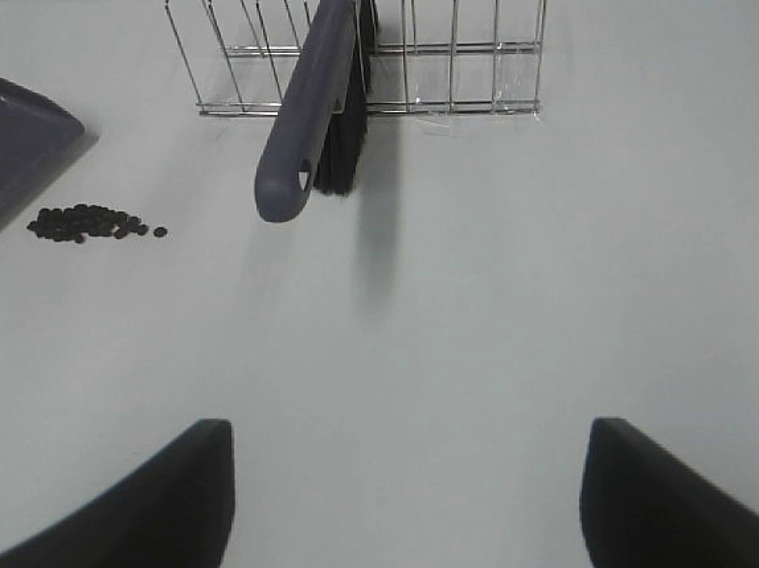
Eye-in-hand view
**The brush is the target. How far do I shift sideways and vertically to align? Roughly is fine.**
5 centimeters to the left, then 3 centimeters up.

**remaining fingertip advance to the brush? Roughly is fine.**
~29 centimeters.

